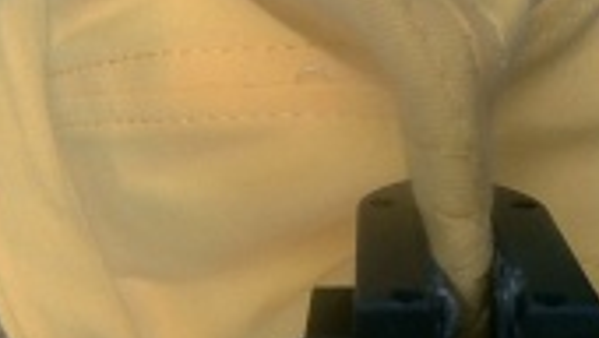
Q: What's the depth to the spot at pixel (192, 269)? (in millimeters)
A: 146 mm
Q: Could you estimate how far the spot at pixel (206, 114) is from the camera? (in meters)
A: 0.132 m
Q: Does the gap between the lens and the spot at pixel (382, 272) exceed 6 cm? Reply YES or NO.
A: YES
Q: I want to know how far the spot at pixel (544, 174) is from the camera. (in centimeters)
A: 15.0 cm
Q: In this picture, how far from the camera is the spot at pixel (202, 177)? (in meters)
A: 0.137 m
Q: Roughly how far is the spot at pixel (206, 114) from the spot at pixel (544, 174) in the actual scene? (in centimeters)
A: 6.8 cm
